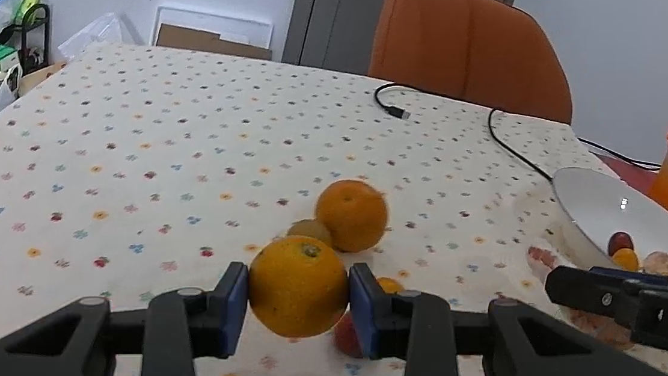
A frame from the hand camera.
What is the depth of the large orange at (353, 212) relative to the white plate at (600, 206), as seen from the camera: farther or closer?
closer

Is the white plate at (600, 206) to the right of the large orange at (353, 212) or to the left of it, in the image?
right

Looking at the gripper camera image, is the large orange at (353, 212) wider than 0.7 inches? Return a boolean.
true

